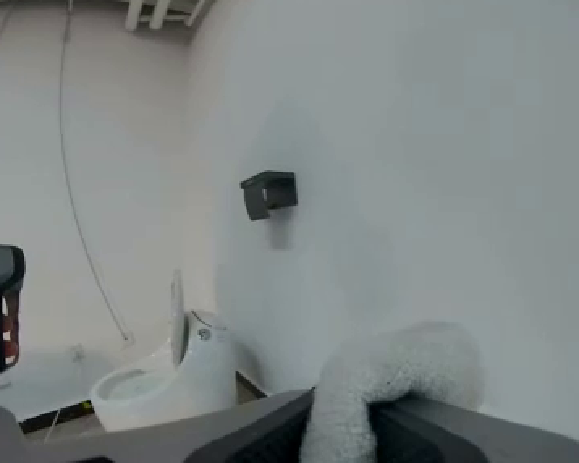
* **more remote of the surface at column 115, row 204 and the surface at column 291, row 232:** The surface at column 115, row 204
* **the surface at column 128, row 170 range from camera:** 65 inches
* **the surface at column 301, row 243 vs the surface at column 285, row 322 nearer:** The surface at column 301, row 243
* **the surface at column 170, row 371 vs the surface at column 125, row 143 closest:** The surface at column 170, row 371
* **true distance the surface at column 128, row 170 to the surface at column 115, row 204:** 10 inches
